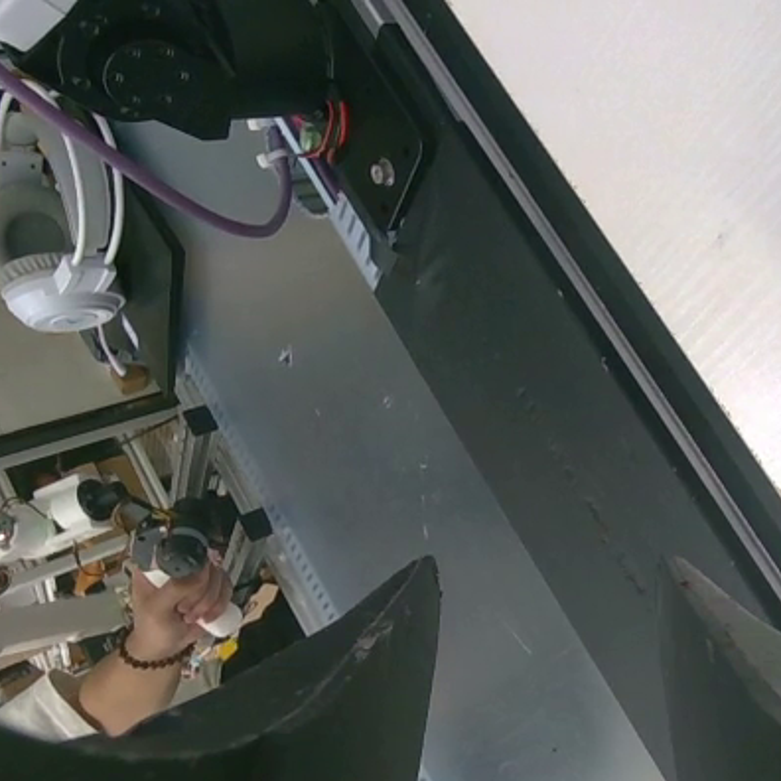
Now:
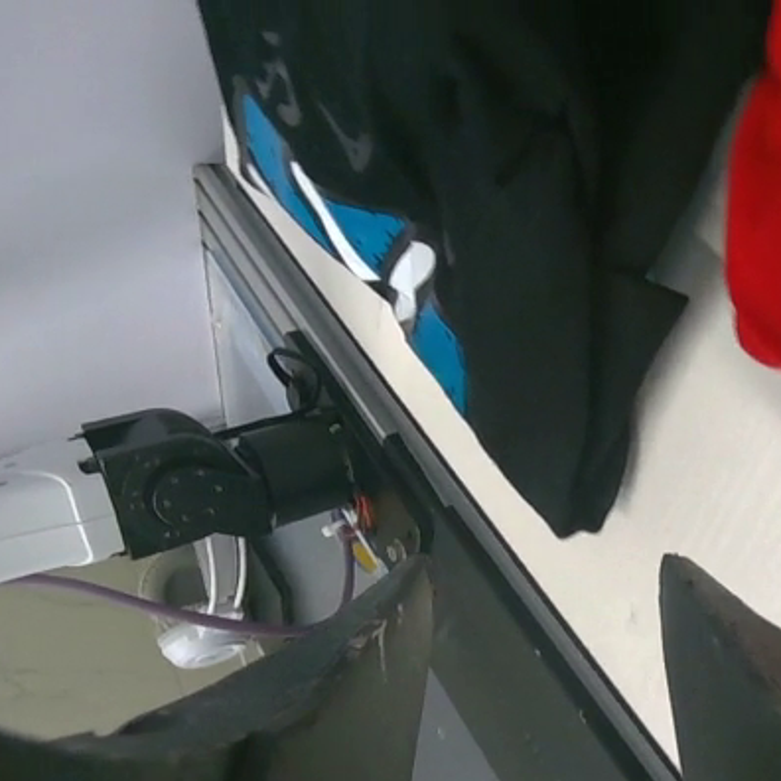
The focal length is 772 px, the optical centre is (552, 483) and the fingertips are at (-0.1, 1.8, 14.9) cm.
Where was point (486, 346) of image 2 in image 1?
out of view
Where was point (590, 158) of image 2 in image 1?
out of view
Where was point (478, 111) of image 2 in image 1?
out of view
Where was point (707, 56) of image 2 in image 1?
out of view
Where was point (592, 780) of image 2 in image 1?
[599, 434]
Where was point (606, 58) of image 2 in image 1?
out of view
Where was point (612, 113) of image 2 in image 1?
out of view
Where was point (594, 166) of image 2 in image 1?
out of view
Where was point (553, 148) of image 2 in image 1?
out of view
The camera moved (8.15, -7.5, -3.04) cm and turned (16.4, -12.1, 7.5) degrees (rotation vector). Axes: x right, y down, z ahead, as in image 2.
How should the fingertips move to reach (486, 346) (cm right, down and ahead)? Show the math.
In image 1: out of view, so can't triangulate
Depth ≈ 23.8 cm
Right of the camera = (x - centre x) × depth / focal length = (486 - 552) × 23.8 / 772 = -2.0 cm
Down from the camera = (y - centre y) × depth / focal length = (346 - 483) × 23.8 / 772 = -4.2 cm
Offset = (right, down, depth) - fingertips = (-2.0, -4.2, 23.8) - (-0.1, 1.8, 14.9) = (-1.9, -6.0, 8.9) cm
Would closing now pinch that exact spot? no
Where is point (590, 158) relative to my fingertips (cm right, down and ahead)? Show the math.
In image 1: out of view, so can't triangulate
Depth ≈ 17.5 cm
Right of the camera = (x - centre x) × depth / focal length = (590 - 552) × 17.5 / 772 = 0.9 cm
Down from the camera = (y - centre y) × depth / focal length = (158 - 483) × 17.5 / 772 = -7.4 cm
Offset = (right, down, depth) - fingertips = (0.9, -7.4, 17.5) - (-0.1, 1.8, 14.9) = (1.0, -9.2, 2.6) cm
Would closing now pinch that exact spot? no
